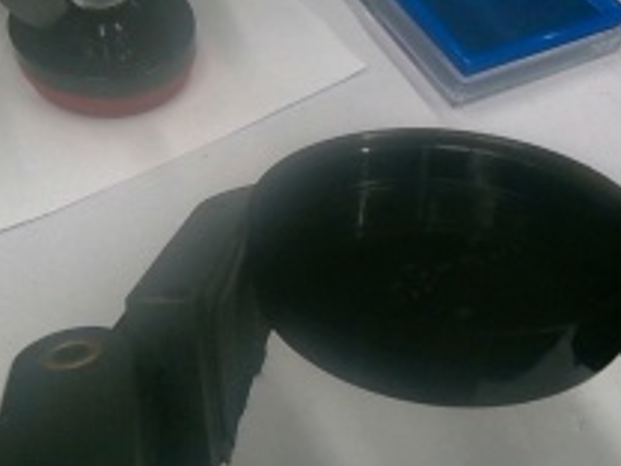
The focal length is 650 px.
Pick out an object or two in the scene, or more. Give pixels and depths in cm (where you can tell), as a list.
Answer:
- red underside (117, 102): 19.3 cm
- round black shallow cap (447, 262)

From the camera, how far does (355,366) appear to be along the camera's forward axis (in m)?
0.080

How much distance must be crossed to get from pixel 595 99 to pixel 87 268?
18.1cm

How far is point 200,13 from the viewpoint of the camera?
0.230 m

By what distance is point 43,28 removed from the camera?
18.5cm

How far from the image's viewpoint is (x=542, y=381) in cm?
7.9

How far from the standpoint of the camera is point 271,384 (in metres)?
0.158

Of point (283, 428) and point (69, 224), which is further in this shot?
point (69, 224)

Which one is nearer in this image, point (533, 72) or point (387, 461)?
point (387, 461)

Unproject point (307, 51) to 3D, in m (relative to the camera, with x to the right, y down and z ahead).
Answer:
(0.000, -0.063, 0.224)

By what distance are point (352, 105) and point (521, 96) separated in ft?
0.207

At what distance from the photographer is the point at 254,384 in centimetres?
15.7

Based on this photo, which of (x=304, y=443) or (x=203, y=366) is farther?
(x=304, y=443)

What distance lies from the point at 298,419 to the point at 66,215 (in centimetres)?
8.3

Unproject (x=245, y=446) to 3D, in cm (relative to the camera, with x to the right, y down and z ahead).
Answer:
(-1.4, 4.8, 14.9)

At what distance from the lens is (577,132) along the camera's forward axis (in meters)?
0.217

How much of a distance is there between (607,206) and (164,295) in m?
0.069

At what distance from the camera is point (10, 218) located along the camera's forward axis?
177 millimetres
